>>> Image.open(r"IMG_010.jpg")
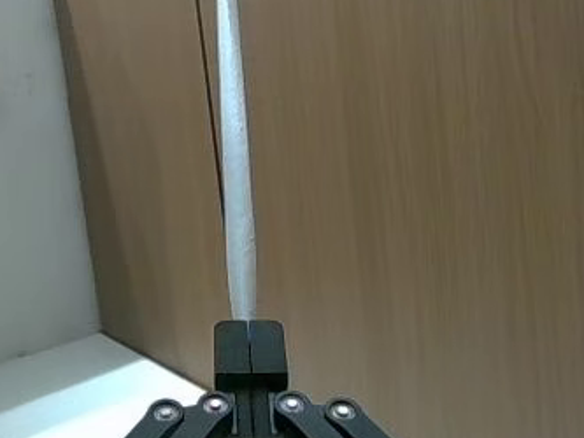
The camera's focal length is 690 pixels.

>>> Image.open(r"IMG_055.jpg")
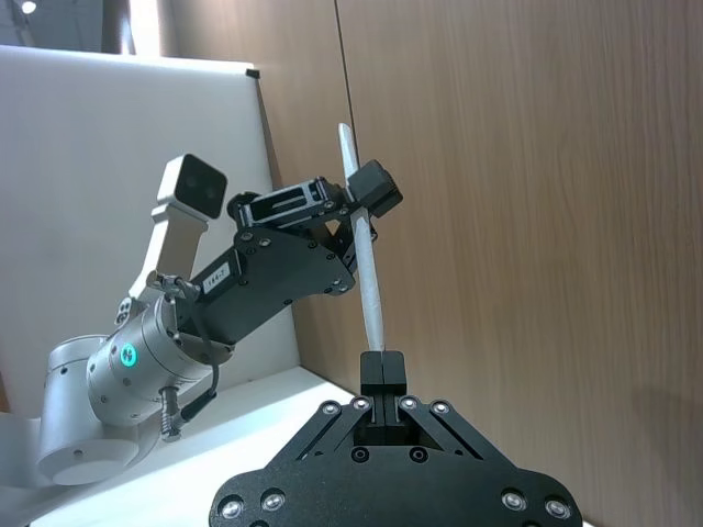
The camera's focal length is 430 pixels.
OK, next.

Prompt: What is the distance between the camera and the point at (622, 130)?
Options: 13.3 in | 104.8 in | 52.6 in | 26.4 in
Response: 13.3 in

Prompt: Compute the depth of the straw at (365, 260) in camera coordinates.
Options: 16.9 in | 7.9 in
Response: 7.9 in

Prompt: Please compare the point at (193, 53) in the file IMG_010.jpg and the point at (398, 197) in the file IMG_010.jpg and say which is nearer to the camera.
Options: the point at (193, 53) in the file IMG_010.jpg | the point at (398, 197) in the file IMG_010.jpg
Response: the point at (398, 197) in the file IMG_010.jpg

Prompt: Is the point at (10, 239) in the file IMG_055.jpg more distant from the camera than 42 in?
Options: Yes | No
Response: No

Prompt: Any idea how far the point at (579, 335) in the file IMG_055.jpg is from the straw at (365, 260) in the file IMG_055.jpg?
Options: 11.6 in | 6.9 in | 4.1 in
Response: 11.6 in

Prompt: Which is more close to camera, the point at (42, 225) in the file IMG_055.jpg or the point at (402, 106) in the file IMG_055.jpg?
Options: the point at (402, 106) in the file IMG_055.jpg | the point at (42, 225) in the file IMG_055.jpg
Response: the point at (402, 106) in the file IMG_055.jpg

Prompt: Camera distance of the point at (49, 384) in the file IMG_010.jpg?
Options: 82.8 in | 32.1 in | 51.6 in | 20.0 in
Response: 32.1 in

